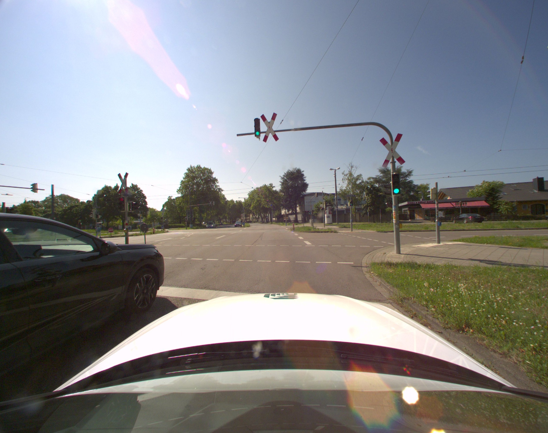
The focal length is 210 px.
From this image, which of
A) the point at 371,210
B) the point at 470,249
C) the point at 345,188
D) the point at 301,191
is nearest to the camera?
the point at 470,249

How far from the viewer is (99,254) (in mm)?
2556

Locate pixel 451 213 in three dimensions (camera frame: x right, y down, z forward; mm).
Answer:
(33498, -293, 39437)

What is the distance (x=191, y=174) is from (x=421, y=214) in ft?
186

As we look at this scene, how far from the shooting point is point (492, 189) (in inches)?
1428

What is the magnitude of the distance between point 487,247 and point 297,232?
13.0 metres

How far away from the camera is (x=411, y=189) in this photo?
205 ft

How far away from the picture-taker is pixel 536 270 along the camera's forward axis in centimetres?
450

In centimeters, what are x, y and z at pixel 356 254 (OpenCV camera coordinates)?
(313, 155, 818)

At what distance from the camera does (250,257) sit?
8084 mm

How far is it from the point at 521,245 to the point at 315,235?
36.4 ft

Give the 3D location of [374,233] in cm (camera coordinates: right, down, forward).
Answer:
(774, 148, 1641)

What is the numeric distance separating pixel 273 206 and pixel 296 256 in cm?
5480

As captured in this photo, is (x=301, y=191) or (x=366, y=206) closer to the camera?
(x=366, y=206)

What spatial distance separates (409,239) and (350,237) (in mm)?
3558

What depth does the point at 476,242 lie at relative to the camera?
10.7 meters

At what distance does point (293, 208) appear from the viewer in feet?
214

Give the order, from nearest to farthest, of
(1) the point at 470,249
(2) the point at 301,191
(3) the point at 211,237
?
(1) the point at 470,249, (3) the point at 211,237, (2) the point at 301,191

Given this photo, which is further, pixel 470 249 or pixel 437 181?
pixel 437 181

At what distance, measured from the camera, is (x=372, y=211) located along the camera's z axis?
4183cm

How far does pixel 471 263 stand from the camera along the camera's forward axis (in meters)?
5.35

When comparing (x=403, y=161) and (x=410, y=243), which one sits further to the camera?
(x=410, y=243)

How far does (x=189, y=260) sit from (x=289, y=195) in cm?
6142
